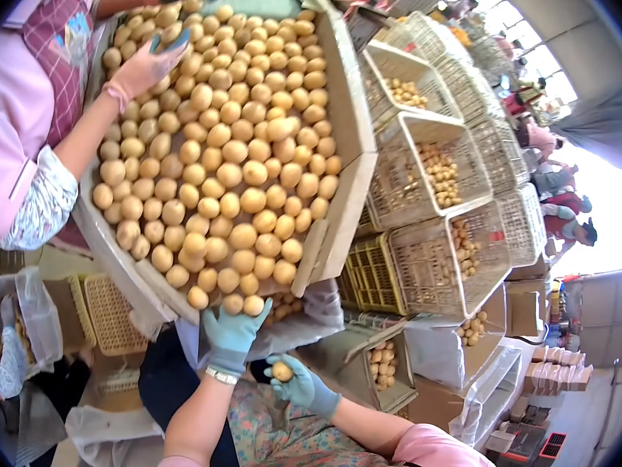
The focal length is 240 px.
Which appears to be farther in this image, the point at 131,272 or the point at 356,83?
the point at 356,83

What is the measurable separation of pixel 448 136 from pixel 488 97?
33.9 cm

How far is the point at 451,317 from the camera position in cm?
67.8

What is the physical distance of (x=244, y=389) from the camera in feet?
1.81

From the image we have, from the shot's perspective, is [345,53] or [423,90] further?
[423,90]

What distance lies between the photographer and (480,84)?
0.81 metres

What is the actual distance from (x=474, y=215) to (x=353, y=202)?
904 millimetres

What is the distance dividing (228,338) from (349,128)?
1.632 ft

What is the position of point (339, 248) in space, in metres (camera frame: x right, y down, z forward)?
(0.054, 0.029, 0.448)

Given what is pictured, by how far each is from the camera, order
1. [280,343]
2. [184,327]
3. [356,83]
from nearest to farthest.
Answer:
[356,83] < [184,327] < [280,343]

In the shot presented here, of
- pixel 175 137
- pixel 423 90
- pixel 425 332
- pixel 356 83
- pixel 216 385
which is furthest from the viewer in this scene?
pixel 423 90

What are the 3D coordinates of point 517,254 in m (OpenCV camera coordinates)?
(0.947, 0.088, 0.797)

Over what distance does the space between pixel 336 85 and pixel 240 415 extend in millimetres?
793

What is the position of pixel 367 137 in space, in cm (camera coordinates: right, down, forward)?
(11.9, -20.1, 47.1)

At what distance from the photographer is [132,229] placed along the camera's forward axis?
331 mm

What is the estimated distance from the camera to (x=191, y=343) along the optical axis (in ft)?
1.63

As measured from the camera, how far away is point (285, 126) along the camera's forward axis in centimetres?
43.3

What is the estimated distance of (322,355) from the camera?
914mm

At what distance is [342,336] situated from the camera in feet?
2.80

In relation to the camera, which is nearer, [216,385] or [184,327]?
[216,385]

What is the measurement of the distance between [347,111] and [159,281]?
20.02 inches

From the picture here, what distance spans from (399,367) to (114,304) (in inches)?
47.61

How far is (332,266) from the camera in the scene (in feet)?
1.46
